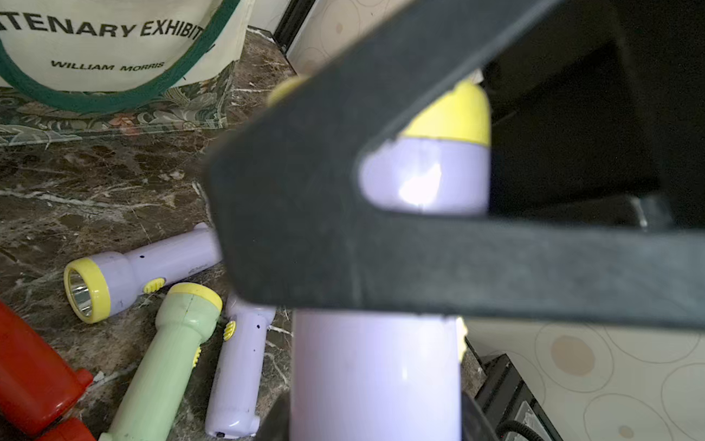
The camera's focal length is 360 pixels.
What's the camera depth reading for the surface at (200,432), in cm? Round it. Use a full sentence. Seen from the camera, the surface at (200,432) lies at a depth of 30 centimeters.
What's the camera's distance to the surface at (211,97), in cm? Round it. Use a full sentence. The distance between the camera and the surface at (211,97) comes out to 44 centimeters.
Do you think the surface at (111,32) or the surface at (138,314) is closer to the camera? Use a full sentence. Between the surface at (138,314) and the surface at (111,32), the nearer to the camera turns out to be the surface at (111,32).
The surface at (10,33) and the surface at (352,30): which of them is farther from the lens? Use a full sentence. Out of the surface at (10,33) and the surface at (352,30), the one further from the camera is the surface at (352,30).
